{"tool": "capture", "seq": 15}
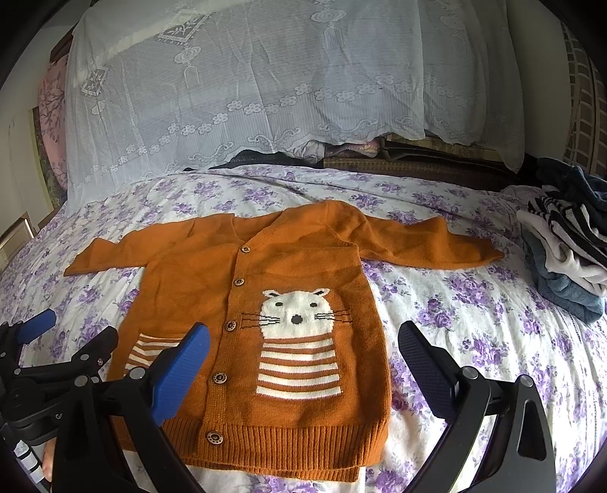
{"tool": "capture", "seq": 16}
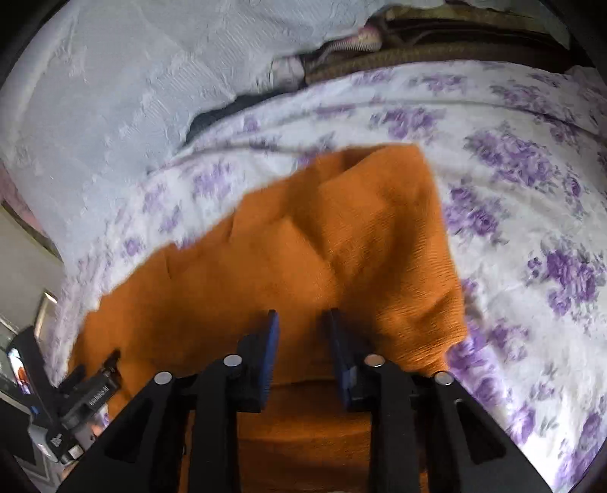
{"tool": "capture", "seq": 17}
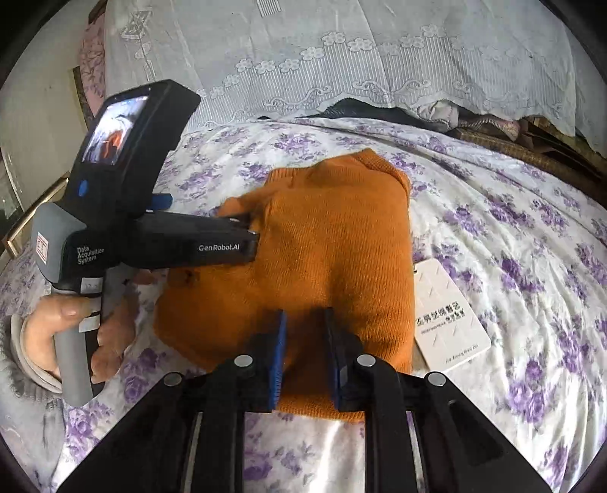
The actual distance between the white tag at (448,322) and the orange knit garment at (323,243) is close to 9 centimetres.
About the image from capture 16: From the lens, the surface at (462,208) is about 12 centimetres away.
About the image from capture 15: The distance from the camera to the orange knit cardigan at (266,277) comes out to 28 centimetres.
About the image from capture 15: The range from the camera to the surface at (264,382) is 17 centimetres.
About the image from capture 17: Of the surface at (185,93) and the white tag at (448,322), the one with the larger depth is the white tag at (448,322).
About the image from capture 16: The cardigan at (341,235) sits 12 centimetres from the camera.
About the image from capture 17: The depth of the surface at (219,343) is 12 centimetres.
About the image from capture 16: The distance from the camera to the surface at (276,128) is 23 centimetres.
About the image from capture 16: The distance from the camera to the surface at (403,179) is 12 centimetres.
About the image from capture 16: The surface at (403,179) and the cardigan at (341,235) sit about 5 centimetres from each other.
